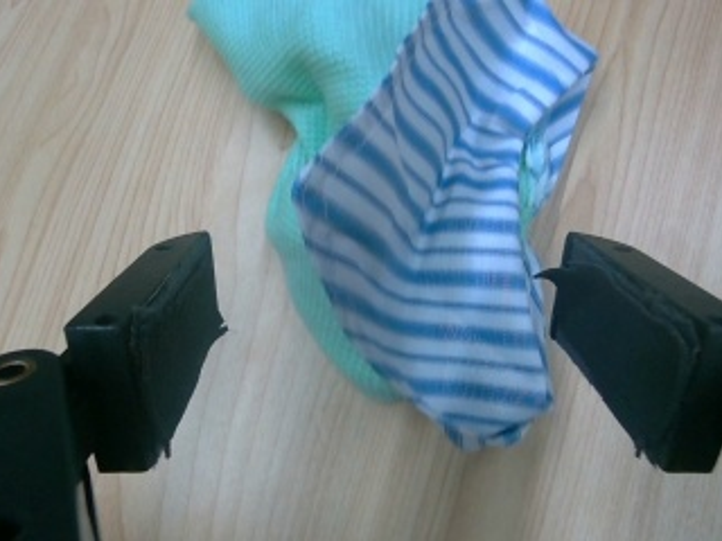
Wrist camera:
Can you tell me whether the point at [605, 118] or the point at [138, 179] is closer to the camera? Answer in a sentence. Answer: The point at [605, 118] is nearer.
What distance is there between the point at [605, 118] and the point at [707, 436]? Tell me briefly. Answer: approx 13.2 centimetres
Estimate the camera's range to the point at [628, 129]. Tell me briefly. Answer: 17.1 centimetres, roughly.
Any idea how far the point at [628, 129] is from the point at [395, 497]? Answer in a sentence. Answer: My estimate is 14.7 centimetres.
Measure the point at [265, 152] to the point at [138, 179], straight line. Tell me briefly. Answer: 5.9 centimetres
